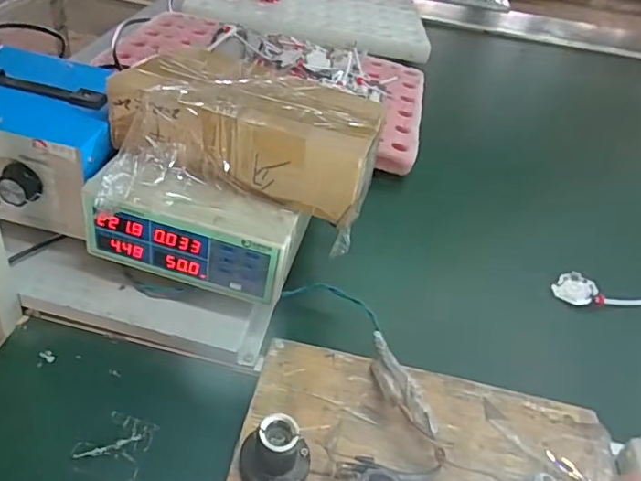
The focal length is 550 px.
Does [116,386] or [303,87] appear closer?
[116,386]

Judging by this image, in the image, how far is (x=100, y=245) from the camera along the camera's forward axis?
0.558 meters

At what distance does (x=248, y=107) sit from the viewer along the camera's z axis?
544 millimetres

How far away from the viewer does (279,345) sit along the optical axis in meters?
0.558

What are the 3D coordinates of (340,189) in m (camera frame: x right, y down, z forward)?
(0.019, -0.049, 0.529)

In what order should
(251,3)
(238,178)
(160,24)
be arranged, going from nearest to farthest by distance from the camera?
(238,178) → (160,24) → (251,3)

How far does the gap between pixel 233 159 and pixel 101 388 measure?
25.7 centimetres

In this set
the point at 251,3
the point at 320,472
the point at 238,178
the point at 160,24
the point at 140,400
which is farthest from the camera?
the point at 251,3

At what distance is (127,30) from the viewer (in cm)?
99.9

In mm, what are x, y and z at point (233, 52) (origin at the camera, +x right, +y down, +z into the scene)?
(-151, -326, 942)

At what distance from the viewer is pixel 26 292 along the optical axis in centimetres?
53.6

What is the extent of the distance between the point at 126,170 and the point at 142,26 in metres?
0.630

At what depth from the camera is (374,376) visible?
0.531m

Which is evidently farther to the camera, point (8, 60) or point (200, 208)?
point (8, 60)

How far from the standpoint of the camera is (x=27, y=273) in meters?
0.536

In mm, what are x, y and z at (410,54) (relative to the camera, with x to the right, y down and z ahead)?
(199, -415, 1240)

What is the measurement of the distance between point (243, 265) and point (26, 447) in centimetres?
24.6

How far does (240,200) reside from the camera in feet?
1.827

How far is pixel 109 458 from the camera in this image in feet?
1.492

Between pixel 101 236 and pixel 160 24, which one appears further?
pixel 160 24

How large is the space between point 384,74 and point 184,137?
626 mm

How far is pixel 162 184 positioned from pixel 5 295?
0.618ft

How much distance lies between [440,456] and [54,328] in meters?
0.395
